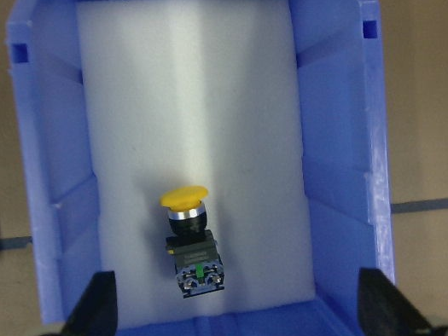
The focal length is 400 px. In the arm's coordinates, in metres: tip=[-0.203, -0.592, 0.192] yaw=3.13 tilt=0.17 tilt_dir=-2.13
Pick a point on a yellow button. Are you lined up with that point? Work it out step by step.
Yellow button: pixel (191, 242)
Going straight down, the gripper lands at: (205, 219)
Error right in the image ~ -0.011 m
Error up in the image ~ -0.018 m
Image right, in the arm's axes = (cos(yaw), sin(yaw)) = (cos(3.13), sin(3.13)) = (-1.000, 0.012)
Image up, in the arm's axes = (-sin(yaw), cos(yaw)) = (-0.012, -1.000)
Move = error right * image right + error up * image up = -0.011 * (-1.000, 0.012) + (-0.018) * (-0.012, -1.000) = (0.011, 0.018) m
Goal = tip + move = (-0.203, -0.592) + (0.011, 0.018) = (-0.192, -0.574) m
Distance to move = sqrt(0.011**2 + 0.018**2) = 0.021 m
Lined up (within 0.02 m)? 0.021 >= 0.02, so no
